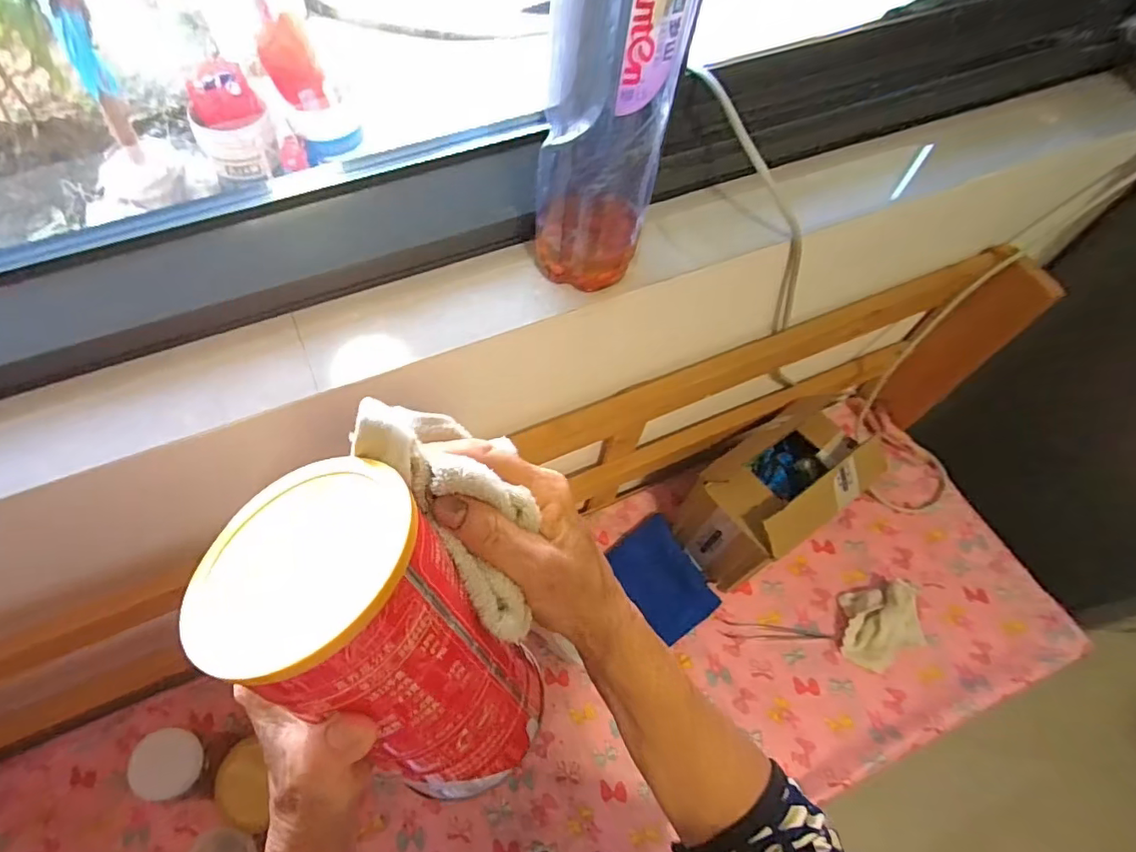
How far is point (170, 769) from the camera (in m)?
0.601
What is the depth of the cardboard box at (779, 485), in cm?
79.1
